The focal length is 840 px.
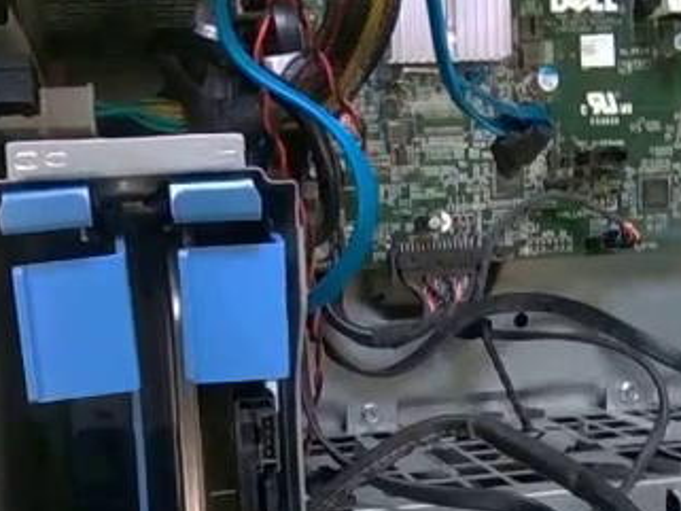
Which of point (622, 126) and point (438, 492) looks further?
point (622, 126)

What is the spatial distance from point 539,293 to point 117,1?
0.188 metres

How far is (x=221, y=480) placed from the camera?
0.163 metres

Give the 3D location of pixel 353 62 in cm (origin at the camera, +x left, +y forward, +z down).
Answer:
(-0.3, 24.5, -5.4)

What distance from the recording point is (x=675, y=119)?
340 millimetres

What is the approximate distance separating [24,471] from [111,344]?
12.0cm

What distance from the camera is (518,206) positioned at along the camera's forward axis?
31.7cm

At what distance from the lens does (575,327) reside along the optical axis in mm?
341

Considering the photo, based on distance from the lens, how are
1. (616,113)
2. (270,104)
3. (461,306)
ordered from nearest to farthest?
1. (270,104)
2. (461,306)
3. (616,113)

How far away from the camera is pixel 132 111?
219mm

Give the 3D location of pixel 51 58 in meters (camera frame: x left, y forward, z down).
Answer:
(0.095, 0.271, -0.065)

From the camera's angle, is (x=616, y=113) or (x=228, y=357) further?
(x=616, y=113)

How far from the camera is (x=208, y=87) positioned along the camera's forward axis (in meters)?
0.242

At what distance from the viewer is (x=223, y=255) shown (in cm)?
15.8

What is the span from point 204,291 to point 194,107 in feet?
0.319

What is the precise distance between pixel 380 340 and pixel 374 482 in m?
0.084

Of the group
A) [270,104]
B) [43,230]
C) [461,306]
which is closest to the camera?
[43,230]

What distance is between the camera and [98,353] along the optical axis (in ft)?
0.499

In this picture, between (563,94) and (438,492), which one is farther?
(563,94)

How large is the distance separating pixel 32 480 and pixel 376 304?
0.136 m

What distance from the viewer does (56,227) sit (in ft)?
0.483

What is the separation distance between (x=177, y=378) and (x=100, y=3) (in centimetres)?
12.6

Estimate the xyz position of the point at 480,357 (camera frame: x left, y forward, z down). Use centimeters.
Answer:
(-5.3, 32.9, 3.9)
